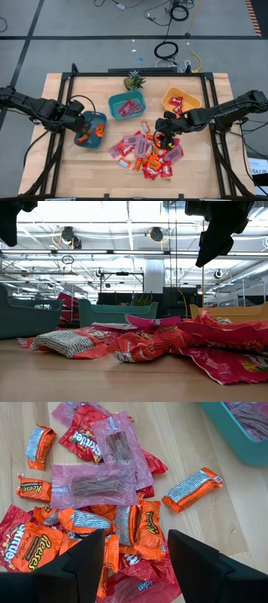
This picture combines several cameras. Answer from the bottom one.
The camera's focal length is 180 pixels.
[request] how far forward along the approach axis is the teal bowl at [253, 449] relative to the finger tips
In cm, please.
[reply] 11.6 centimetres
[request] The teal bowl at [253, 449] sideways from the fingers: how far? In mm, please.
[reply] Right 141 millimetres
